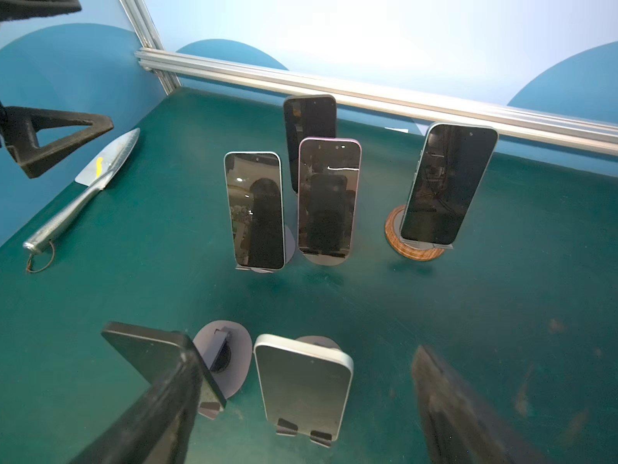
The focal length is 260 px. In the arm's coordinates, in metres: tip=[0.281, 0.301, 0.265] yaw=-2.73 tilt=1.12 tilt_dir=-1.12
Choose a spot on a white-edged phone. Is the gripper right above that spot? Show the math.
White-edged phone: pixel (304, 386)
Going straight down, the gripper lands at: (315, 398)
Gap right in the picture ~ -0.008 m
Gap up in the picture ~ 0.007 m
Picture right, in the arm's axes = (cos(yaw), sin(yaw)) = (cos(-2.73), sin(-2.73)) = (-0.916, -0.400)
Picture up, in the arm's axes = (-sin(yaw), cos(yaw)) = (0.400, -0.916)
Move = gap right * picture right + gap up * picture up = -0.008 * (-0.916, -0.400) + 0.007 * (0.400, -0.916) = (0.010, -0.003) m
Target = tip + move = (0.281, 0.301) + (0.010, -0.003) = (0.291, 0.298) m
Length of the move = sqrt(0.010**2 + (-0.003)**2) = 0.010 m
Lined up (within 0.02 m)? 0.010 < 0.02, so yes
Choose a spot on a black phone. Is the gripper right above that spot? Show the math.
Black phone: pixel (146, 341)
Going straight down, the gripper lands at: (315, 398)
Gap right in the picture ~ -0.118 m
Gap up in the picture ~ 0.030 m
Picture right, in the arm's axes = (cos(yaw), sin(yaw)) = (cos(-2.73), sin(-2.73)) = (-0.916, -0.400)
Picture up, in the arm's axes = (-sin(yaw), cos(yaw)) = (0.400, -0.916)
Move = gap right * picture right + gap up * picture up = -0.118 * (-0.916, -0.400) + 0.030 * (0.400, -0.916) = (0.120, 0.020) m
Target = tip + move = (0.281, 0.301) + (0.120, 0.020) = (0.401, 0.321) m
Length of the move = sqrt(0.120**2 + 0.020**2) = 0.122 m
Lined up (within 0.02 m)? 0.122 >= 0.02, so no
